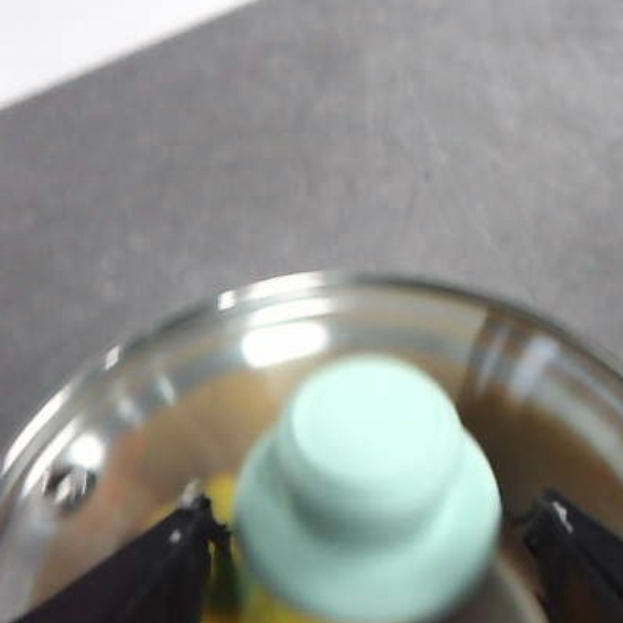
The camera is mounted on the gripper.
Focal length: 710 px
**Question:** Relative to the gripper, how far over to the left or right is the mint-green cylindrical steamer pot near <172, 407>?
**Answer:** 5.1 centimeters to the left

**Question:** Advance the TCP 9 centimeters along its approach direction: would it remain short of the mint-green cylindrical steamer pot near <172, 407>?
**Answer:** Nope

